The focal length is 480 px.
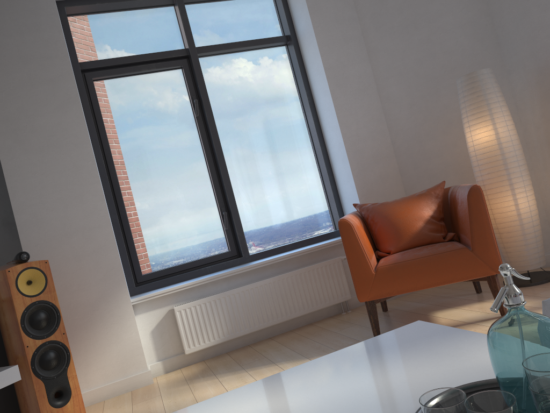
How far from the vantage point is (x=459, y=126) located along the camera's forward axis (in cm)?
389

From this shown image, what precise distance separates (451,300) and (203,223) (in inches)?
80.7

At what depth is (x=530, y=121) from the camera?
11.8ft

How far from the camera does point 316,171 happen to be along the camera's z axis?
174 inches

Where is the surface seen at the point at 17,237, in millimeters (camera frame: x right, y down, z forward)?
(-1723, 210, 3187)

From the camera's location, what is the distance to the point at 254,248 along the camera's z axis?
416 centimetres

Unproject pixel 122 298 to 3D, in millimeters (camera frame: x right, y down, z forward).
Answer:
(-1072, 649, 3354)

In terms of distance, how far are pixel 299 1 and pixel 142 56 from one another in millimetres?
1439

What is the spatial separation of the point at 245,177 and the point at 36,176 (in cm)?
166

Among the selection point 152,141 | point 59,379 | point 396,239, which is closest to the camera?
point 59,379

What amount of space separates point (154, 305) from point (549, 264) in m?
3.03

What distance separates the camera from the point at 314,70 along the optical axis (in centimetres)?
419

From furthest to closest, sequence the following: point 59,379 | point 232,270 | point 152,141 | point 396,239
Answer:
point 152,141 → point 232,270 → point 396,239 → point 59,379

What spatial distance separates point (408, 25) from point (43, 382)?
372 centimetres

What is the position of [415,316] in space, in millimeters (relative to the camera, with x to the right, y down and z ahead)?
(972, 760, 3295)

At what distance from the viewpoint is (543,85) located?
11.3ft

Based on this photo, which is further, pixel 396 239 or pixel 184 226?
pixel 184 226

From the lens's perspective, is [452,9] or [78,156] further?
[452,9]

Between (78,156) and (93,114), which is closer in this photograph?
(78,156)

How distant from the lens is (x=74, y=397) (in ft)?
9.05

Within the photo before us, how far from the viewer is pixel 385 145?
4.12 metres

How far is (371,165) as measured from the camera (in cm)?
406

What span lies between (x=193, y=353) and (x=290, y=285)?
900 mm
